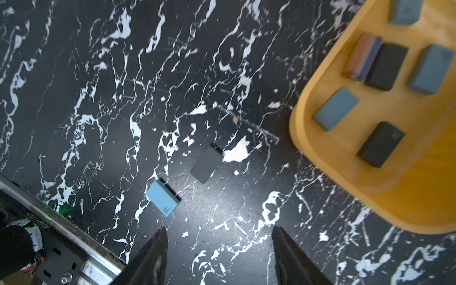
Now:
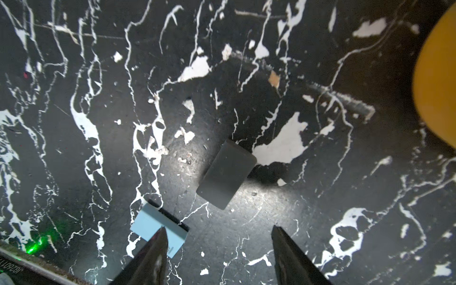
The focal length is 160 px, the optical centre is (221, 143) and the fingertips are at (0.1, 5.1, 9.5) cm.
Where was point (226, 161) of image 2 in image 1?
[208, 155]
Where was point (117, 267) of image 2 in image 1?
[124, 228]
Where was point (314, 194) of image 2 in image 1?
[253, 181]
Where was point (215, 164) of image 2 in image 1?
[202, 158]
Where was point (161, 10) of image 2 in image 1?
[188, 83]
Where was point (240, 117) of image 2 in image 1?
[218, 135]
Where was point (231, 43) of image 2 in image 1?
[217, 101]
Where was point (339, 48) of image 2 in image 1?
[262, 110]
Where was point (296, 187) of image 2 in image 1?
[244, 176]
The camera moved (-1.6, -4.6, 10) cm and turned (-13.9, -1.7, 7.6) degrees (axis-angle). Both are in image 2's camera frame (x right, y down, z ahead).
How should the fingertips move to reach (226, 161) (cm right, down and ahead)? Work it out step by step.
In image 1: (208, 155)
Lens distortion: small
Corrected for the turn = (208, 155) rotated by (13.9, 1.7, -7.6) degrees = (212, 117)
Shift in y = 117 − 161 = -44 px
Pixels from centre = 117 − 143 = -26 px
Depth = (focal length × move down − pixels from centre × move ahead) / shift = (160 × (-4.6) − (-26) × 10) / (-44) = (-736 − (-260)) / (-44) = -476 / (-44) = 10.8 cm
Right of the camera = (x − centre x) × depth / focal length = (226 − 221) × 10.8 / 160 = 0.3 cm
Down from the camera = (y − centre y) × depth / focal length = (161 − 143) × 10.8 / 160 = 1.2 cm
From the fingertips = (right, down, depth) − fingertips = (0.3, 1.2, 10.8) − (0.1, 5.1, 9.5) = (0.2, -3.9, 1.3) cm
Between the fingers? no
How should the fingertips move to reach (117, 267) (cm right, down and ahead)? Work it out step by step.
In image 1: (124, 228)
Lens distortion: small
Corrected for the turn = (124, 228) rotated by (13.9, 1.7, -7.6) degrees = (148, 192)
Shift in y = 192 − 267 = -75 px
Pixels from centre = 192 − 143 = 49 px
Depth = (focal length × move down − pixels from centre × move ahead) / shift = (160 × (-4.6) − 49 × 10) / (-75) = (-736 − 490) / (-75) = -1226 / (-75) = 16.3 cm
Right of the camera ≈ -10.6 cm
Down from the camera ≈ 11.7 cm
From the fingertips = (right, down, depth) − fingertips = (-10.6, 11.7, 16.3) − (0.1, 5.1, 9.5) = (-10.7, 6.6, 6.8) cm
Between the fingers? no
